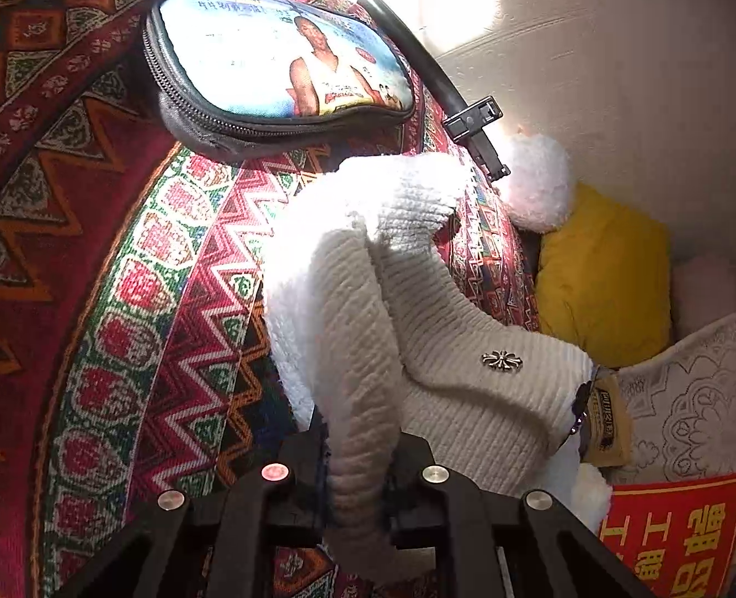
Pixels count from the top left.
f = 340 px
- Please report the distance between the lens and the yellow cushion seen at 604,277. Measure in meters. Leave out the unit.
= 0.503
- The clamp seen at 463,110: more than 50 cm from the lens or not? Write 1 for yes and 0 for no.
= 0
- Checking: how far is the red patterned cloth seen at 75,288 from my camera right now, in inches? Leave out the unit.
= 3.0
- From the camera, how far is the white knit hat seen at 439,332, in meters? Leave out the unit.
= 0.152
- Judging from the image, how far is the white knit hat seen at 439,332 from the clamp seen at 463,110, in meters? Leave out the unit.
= 0.338
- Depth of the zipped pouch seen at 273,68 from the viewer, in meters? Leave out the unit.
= 0.120
